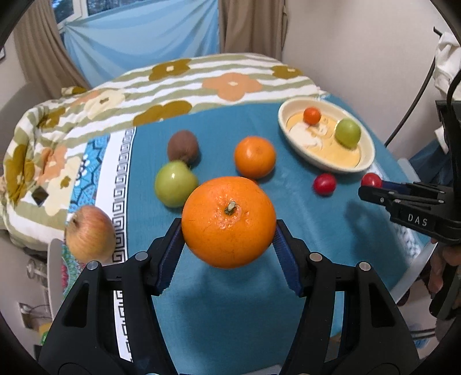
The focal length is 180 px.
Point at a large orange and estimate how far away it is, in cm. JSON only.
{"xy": [228, 223], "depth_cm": 8.9}
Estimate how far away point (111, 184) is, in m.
0.241
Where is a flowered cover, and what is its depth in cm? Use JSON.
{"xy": [221, 77], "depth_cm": 81.9}
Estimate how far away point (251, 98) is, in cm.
71.6
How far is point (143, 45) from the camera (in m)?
0.997
